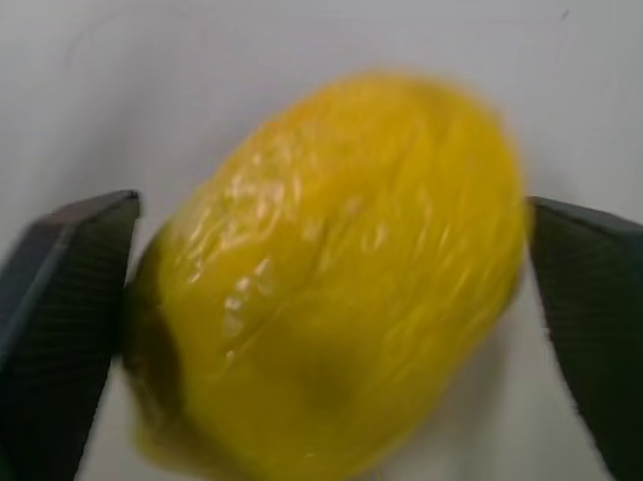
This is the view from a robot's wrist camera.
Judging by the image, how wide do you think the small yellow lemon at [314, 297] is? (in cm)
Probably around 4.4cm.
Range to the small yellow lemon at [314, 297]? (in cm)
The depth is 7.2cm.
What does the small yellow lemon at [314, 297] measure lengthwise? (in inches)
2.6in.
